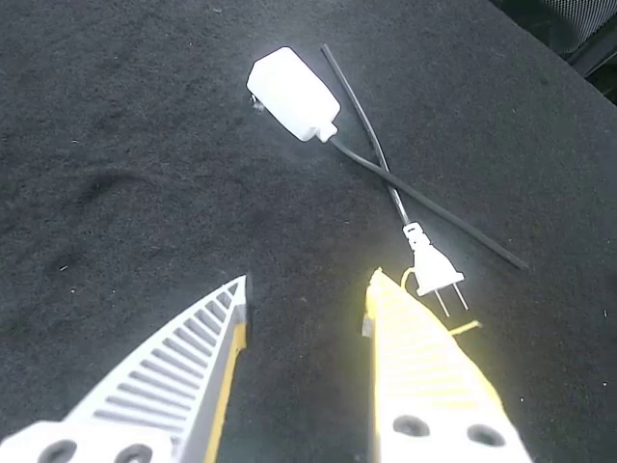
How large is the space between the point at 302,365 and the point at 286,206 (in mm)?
84

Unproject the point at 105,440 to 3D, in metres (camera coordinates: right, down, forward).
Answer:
(-0.031, 0.035, 0.070)

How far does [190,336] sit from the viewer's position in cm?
10.1

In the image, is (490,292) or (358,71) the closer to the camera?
(490,292)

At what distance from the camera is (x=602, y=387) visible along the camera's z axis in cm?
23.9

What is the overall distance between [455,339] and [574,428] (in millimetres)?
74

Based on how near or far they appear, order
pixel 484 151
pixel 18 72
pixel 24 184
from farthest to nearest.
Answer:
pixel 484 151, pixel 18 72, pixel 24 184

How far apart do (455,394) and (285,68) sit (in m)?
0.208

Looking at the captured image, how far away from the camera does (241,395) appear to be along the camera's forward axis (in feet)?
0.619

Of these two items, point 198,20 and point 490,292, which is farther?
point 198,20

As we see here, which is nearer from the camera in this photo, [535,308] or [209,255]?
[209,255]

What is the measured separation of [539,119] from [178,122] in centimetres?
27.0

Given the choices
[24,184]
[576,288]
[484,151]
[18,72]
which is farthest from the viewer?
[484,151]

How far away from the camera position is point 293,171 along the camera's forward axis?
25.3 centimetres

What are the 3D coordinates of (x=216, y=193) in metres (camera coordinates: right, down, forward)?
(-0.043, -0.016, 0.232)

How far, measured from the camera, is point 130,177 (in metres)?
0.222

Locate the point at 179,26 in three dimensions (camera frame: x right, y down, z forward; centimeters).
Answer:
(-7.4, -12.5, 27.9)

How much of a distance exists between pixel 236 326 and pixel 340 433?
0.108 metres

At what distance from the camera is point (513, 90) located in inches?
13.66

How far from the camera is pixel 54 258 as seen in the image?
0.195 meters

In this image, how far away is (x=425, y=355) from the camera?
0.315 feet

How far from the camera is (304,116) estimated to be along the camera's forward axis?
0.247 m

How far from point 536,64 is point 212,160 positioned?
0.298m
